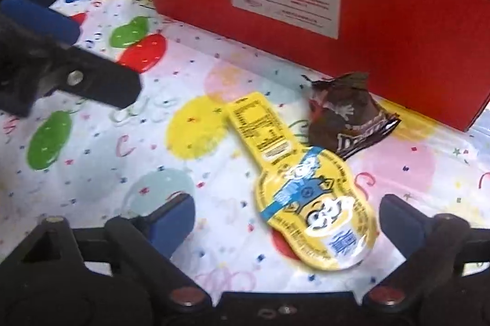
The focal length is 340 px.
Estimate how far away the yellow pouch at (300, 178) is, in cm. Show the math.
Physical size ≈ 5.2 cm
Edge pixels: (256, 204), (338, 157)
Size in pixels = sqrt((338 - 256)^2 + (204 - 157)^2) = 95 px
Distance = focal length * physical size / size in pixels = 340 * 5.2 / 95 = 18.6 cm
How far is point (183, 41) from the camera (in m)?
0.263
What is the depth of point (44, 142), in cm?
21.2
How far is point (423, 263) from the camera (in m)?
0.069
